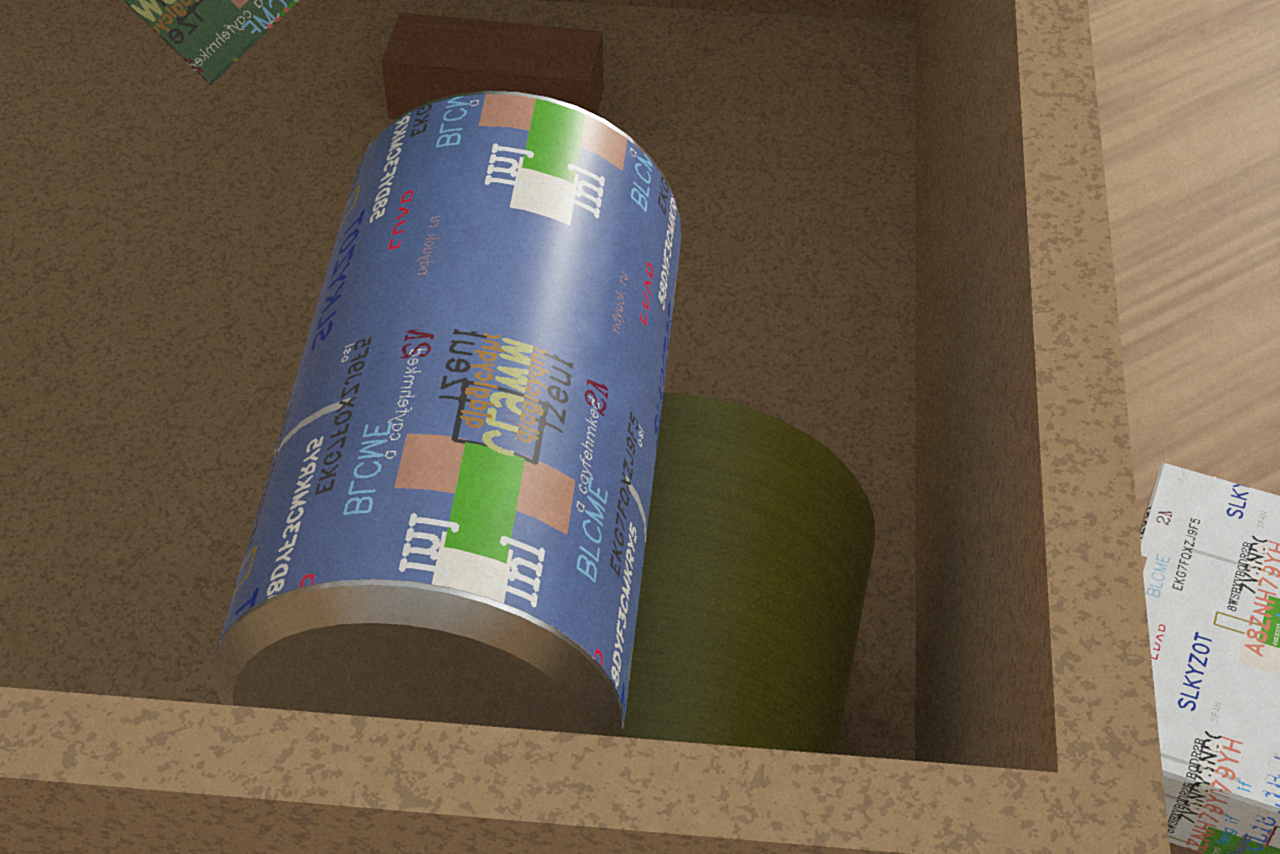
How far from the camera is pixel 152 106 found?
0.579 metres

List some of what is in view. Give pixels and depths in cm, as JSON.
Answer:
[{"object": "can", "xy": [469, 432], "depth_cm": 29.8}]

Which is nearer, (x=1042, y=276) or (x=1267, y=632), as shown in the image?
(x=1042, y=276)

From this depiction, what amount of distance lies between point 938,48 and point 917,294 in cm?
6.6

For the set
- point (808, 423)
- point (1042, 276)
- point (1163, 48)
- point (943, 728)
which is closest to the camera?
point (1042, 276)

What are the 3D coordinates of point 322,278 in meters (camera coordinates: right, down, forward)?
(-0.089, -0.042, 0.529)

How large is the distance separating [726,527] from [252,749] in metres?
0.146

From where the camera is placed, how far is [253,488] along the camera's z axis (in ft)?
1.575

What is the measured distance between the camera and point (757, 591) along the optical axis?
1.186 ft

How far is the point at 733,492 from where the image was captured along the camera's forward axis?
37.0 centimetres

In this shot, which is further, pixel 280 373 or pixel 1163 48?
pixel 1163 48

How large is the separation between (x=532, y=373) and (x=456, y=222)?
0.036m

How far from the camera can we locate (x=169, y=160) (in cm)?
56.2

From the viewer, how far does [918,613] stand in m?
0.445

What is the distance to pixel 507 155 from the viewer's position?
340 mm

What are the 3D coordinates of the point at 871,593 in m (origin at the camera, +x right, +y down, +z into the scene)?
(0.056, 0.040, 0.458)

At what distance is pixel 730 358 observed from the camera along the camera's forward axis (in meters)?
0.509

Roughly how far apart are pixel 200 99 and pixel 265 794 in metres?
0.387
